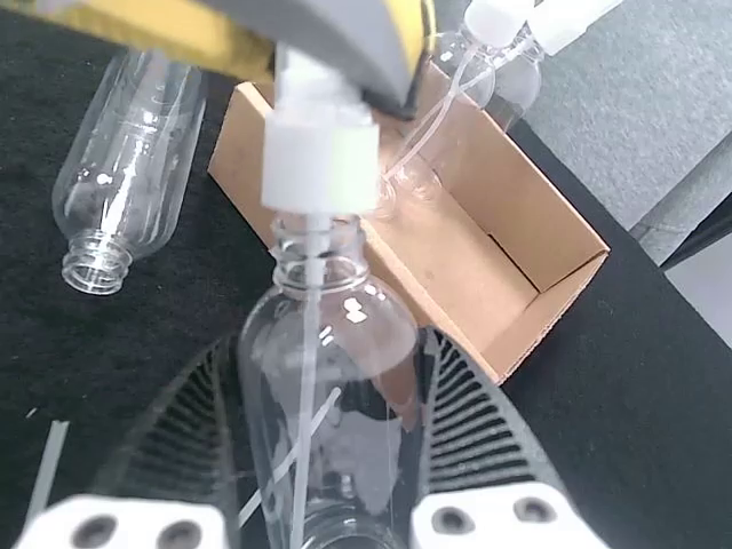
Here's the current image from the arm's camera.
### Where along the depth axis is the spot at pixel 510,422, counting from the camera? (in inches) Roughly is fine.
4

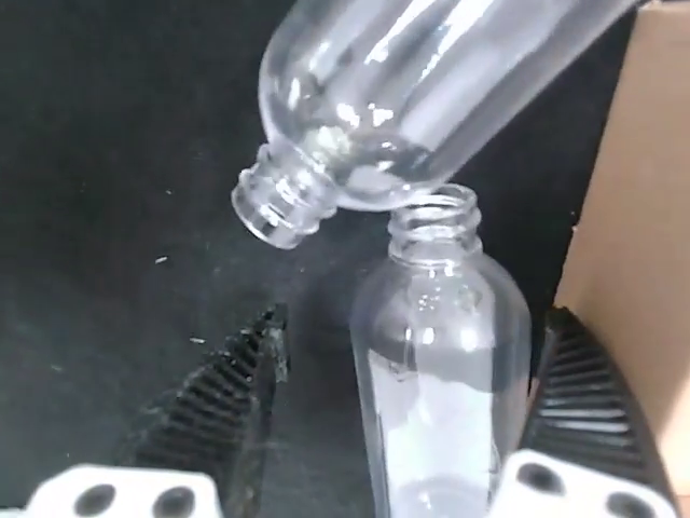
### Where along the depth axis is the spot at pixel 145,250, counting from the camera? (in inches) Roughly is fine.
5

